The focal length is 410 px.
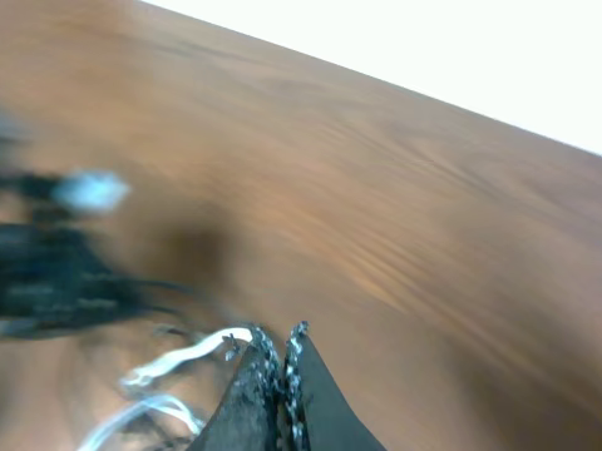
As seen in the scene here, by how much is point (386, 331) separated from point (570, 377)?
167mm

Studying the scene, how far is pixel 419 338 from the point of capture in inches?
16.13

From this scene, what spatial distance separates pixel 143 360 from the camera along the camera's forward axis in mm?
390

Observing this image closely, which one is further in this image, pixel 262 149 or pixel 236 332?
pixel 262 149

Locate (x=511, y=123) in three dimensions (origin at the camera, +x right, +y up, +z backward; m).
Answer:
(0.293, 0.144, -0.591)

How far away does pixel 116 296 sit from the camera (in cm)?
31.0

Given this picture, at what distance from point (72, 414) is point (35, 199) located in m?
0.208

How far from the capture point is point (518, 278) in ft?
1.474

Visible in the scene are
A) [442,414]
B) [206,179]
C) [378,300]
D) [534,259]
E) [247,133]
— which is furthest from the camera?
[247,133]

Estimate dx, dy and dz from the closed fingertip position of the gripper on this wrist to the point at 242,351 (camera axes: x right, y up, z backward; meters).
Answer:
(-0.050, -0.090, -0.303)

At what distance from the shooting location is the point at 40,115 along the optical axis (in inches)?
23.34

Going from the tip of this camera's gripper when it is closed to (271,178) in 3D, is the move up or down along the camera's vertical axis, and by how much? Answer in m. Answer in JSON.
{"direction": "up", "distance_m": 0.095}

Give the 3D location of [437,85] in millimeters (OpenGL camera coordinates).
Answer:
(199, 206, -613)

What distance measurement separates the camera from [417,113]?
598 millimetres

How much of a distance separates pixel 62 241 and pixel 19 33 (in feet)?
2.307

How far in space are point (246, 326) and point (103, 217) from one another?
9.18 inches

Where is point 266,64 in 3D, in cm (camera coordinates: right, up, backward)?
(-5.8, 26.6, -66.5)

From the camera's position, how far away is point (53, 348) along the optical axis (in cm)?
39.4

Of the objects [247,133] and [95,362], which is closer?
[95,362]

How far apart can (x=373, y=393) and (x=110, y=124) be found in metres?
0.506

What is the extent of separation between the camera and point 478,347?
40.5 centimetres

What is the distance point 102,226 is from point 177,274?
124 mm

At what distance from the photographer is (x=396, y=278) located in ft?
1.465

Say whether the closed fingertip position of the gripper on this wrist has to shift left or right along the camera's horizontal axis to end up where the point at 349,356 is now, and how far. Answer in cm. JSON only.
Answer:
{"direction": "right", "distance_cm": 5.3}

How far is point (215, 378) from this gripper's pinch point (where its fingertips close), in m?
0.318

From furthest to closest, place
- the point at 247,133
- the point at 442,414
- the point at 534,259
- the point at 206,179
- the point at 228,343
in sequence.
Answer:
the point at 247,133, the point at 206,179, the point at 534,259, the point at 228,343, the point at 442,414

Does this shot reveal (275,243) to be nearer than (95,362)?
No
